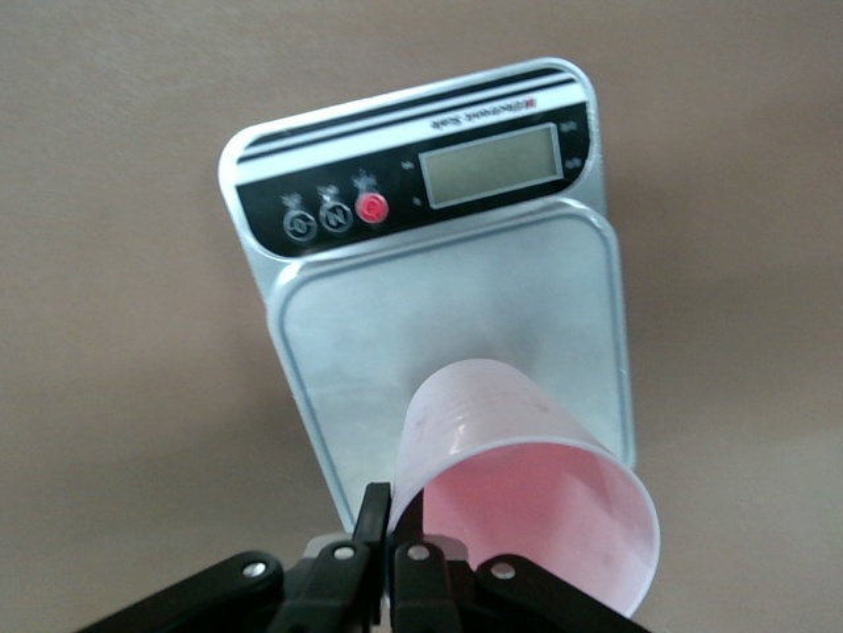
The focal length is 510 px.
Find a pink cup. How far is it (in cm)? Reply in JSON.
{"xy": [516, 480], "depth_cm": 20.2}
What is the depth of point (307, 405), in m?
0.22
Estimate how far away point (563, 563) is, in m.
0.17
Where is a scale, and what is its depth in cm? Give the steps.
Pixel: (423, 227)
Edge pixels: (270, 332), (618, 254)
Span in pixels = sqrt((618 - 270)**2 + (332 - 254)**2) = 357 px
Physical span ~ 14.4 cm
Distance = focal length * physical span / span in pixels = 510 * 14.4 / 357 = 20.6 cm
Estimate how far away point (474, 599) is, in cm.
10.8
